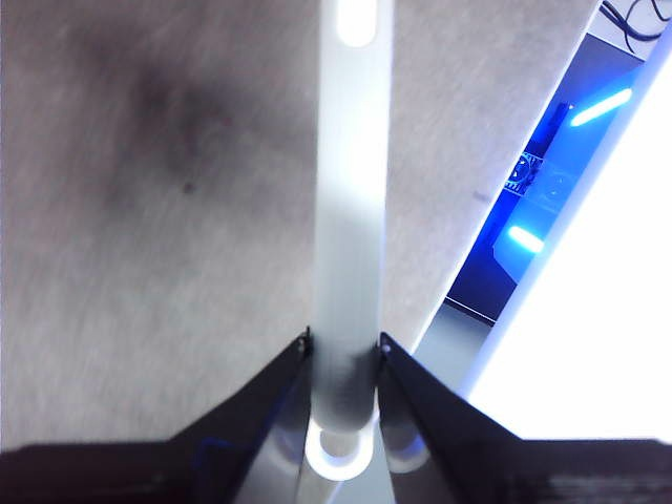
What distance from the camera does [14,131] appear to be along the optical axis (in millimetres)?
261

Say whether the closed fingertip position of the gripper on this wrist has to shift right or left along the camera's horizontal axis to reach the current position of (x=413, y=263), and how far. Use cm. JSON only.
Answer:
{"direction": "right", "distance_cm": 3.7}

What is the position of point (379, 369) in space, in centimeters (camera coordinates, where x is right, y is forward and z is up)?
(0.9, 11.7, -2.9)

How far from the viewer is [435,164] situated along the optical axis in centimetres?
24.9

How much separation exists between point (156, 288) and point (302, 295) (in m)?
0.083

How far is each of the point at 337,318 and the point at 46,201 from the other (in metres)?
0.227

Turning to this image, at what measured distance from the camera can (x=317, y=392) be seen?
12.0 cm

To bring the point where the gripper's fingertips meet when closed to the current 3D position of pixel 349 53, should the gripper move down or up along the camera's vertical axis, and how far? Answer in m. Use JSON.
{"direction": "up", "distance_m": 0.073}

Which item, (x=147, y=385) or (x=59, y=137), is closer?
(x=59, y=137)

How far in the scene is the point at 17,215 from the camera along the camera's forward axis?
10.61 inches

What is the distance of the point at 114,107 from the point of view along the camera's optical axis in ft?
0.837

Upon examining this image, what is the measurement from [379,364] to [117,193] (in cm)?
20.6

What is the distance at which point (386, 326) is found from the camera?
0.266m

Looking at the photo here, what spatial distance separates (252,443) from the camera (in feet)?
0.257

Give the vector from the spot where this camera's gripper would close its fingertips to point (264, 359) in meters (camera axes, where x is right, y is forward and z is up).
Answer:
(-0.046, 0.141, -0.035)

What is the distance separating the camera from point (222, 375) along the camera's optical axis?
10.92 inches

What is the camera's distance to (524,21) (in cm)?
23.4

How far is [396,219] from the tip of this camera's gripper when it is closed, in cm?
13.3

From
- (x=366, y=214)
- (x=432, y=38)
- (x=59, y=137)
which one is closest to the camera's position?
(x=366, y=214)

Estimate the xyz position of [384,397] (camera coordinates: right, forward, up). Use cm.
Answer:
(0.9, 11.2, -3.4)

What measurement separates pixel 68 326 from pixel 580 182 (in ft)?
0.976

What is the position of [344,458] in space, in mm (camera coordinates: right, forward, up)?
(0, 129, -56)

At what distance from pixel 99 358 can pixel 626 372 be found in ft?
0.981

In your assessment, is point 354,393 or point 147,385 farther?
point 147,385

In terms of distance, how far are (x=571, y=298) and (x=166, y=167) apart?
23.1cm

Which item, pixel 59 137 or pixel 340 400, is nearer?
pixel 340 400

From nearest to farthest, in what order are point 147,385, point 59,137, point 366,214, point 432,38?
point 366,214, point 432,38, point 59,137, point 147,385
